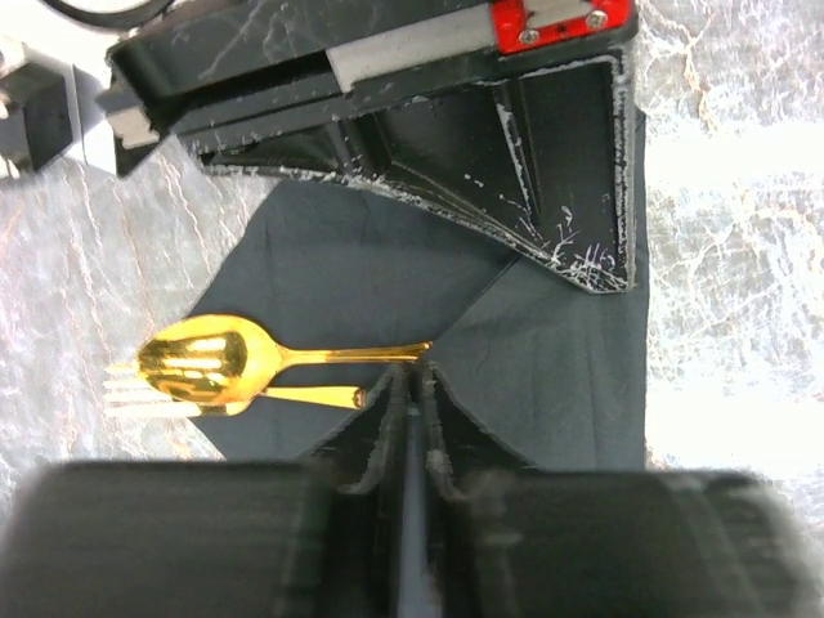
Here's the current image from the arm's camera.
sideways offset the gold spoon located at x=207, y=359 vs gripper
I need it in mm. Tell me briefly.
76 mm to the left, more or less.
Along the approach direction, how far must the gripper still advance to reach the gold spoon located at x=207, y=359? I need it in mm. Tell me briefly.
24 mm along the approach axis.
